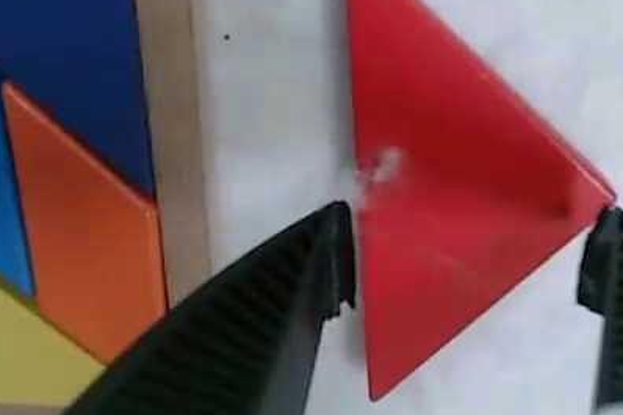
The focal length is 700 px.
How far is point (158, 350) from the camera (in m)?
0.092
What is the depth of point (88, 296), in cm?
14.2
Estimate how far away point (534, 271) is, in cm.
14.0
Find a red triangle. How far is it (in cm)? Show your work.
Location: (478, 191)
Edge pixels: (360, 169), (582, 158)
Span in the image = sqrt((582 - 360)^2 + (169 - 158)^2) = 222 px
Physical span: about 4.2 cm
Depth = focal length * physical span / span in the image = 700 * 4.2 / 222 = 13.2 cm
